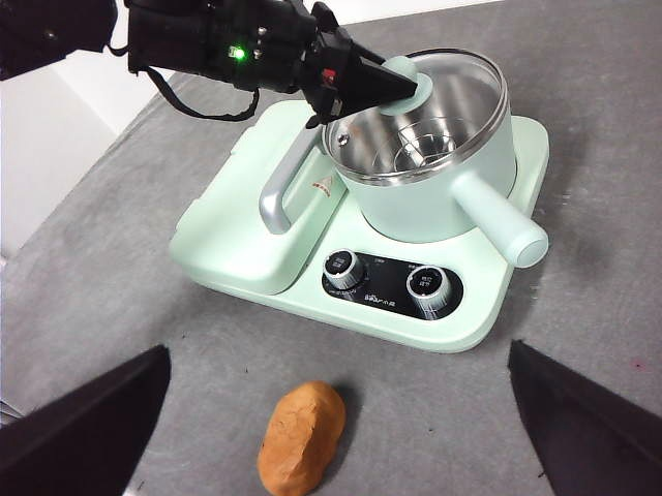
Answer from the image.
If you pan a magnifier upward starting at the photo's bottom edge, which of the dials located at (x=343, y=269) or the lid located at (x=419, y=118) does it pass over first? Return JSON.
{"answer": "the dials"}
After a vertical cut through the gripper's center, which piece, right or left, should I keep to get rid of the lid located at (x=419, y=118)? Return JSON.
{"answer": "left"}
